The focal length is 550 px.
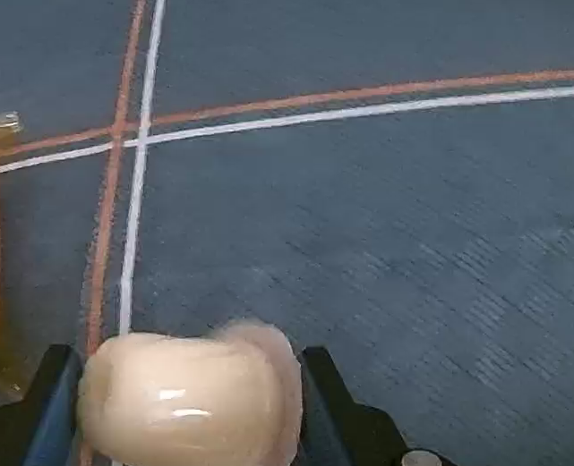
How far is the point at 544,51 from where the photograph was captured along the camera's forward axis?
190 mm

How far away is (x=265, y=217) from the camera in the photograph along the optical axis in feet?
0.575

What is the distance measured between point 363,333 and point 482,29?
12.9cm

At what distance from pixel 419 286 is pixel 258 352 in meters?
0.063

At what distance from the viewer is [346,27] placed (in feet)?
0.682

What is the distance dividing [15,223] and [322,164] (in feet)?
0.375

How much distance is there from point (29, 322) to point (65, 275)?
0.021 metres

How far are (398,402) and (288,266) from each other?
0.053 metres

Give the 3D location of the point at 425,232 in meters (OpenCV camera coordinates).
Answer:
(0.043, 0.000, 0.165)

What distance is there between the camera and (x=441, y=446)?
0.450ft

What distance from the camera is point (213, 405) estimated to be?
10.3 cm

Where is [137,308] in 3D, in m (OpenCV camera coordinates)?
(-0.046, 0.024, 0.167)

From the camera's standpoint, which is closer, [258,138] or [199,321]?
[199,321]

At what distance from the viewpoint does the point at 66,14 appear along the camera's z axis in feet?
0.791

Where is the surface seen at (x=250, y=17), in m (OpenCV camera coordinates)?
(-0.013, -0.090, 0.218)

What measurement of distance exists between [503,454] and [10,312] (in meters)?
0.162

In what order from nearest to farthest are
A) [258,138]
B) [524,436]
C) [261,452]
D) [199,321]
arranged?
[261,452], [524,436], [199,321], [258,138]

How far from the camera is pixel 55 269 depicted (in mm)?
177

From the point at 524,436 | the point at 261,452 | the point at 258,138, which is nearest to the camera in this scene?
the point at 261,452

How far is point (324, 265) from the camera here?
0.543ft

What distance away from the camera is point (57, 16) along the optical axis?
242 millimetres

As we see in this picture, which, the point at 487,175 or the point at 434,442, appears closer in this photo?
the point at 434,442
